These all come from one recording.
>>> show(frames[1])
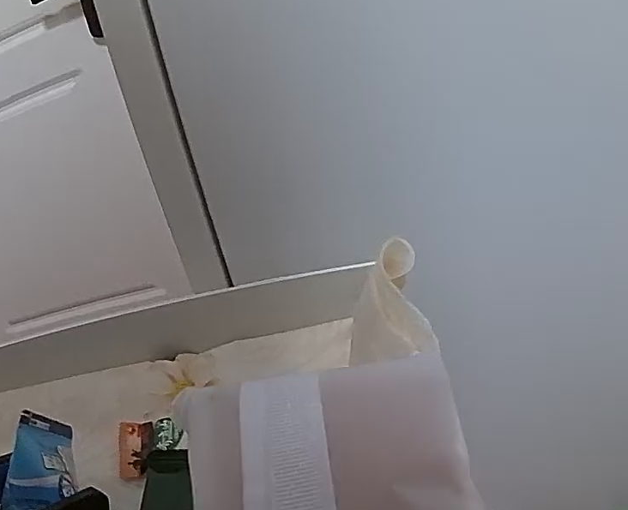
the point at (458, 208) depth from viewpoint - 26 cm.
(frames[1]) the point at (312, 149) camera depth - 24 cm.
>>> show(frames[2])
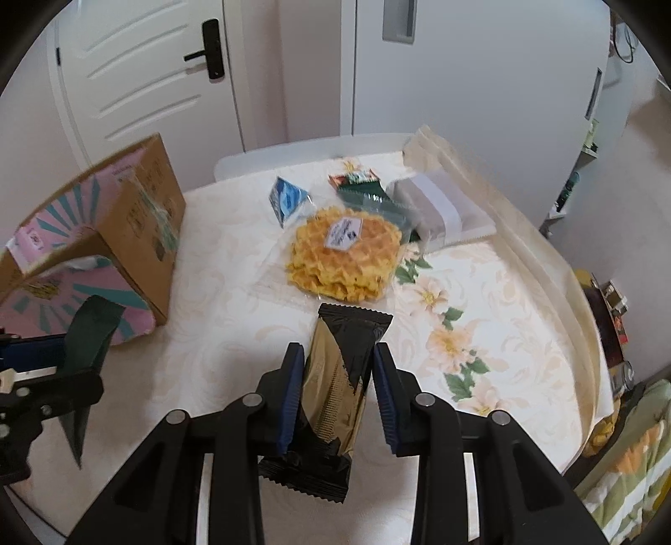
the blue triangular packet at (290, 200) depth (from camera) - 24 cm.
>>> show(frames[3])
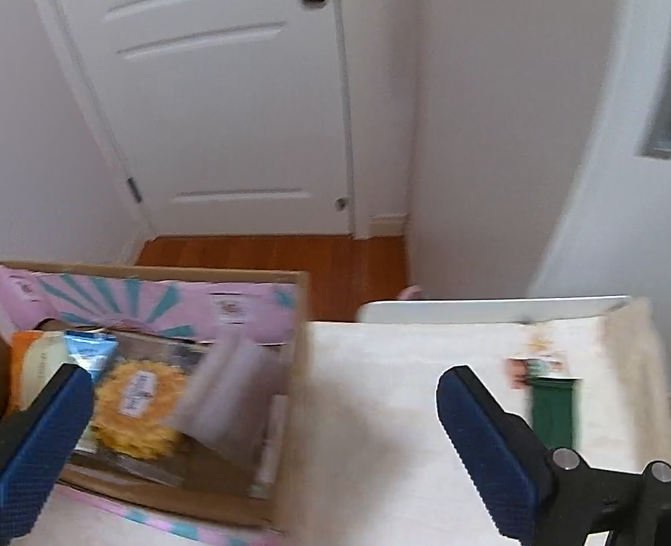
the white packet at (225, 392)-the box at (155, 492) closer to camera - The box.
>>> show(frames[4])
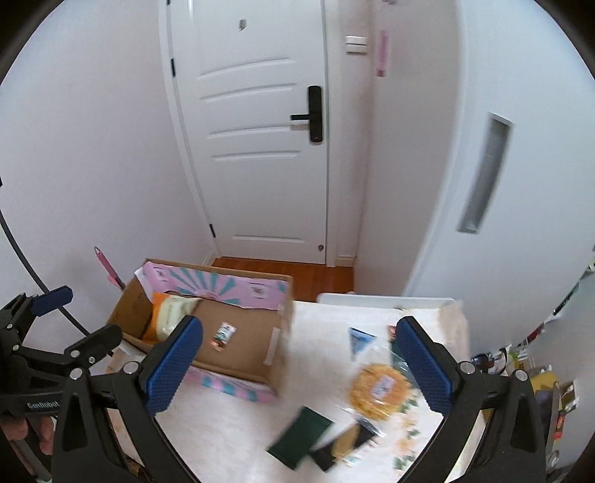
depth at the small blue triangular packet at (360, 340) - 37 cm.
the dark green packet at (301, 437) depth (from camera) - 25 cm.
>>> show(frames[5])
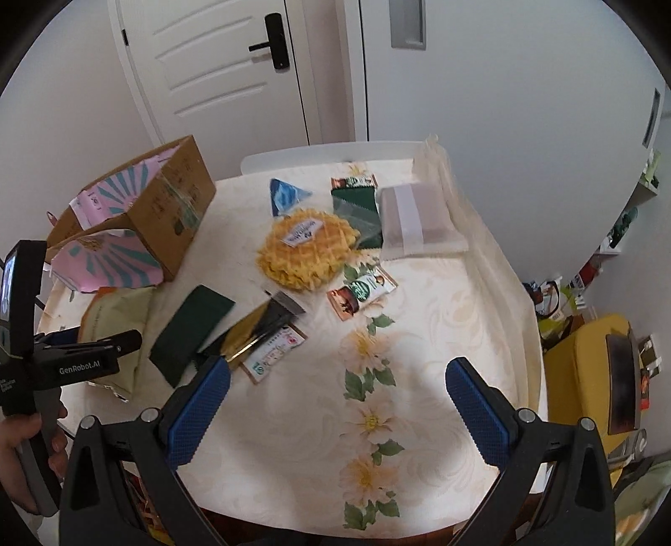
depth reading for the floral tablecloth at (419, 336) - 19 cm.
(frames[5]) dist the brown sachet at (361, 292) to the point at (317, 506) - 17 cm.
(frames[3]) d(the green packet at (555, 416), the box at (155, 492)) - 31 cm.
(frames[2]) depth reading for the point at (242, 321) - 18 cm.
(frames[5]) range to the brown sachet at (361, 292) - 21 cm.
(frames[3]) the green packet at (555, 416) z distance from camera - 30 cm.
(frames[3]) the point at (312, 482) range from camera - 28 cm.
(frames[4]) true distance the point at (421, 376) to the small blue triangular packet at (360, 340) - 31 cm.
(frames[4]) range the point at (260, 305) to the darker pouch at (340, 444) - 28 cm.
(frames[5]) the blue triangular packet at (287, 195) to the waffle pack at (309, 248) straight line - 10 cm.
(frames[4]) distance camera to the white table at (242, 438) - 25 cm.
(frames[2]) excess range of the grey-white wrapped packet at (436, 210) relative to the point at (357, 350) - 9 cm.
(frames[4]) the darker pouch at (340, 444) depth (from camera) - 23 cm.
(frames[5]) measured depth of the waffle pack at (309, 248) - 22 cm.
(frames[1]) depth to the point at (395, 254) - 20 cm.
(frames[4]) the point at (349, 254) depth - 143 cm.
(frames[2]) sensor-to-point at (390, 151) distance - 31 cm.
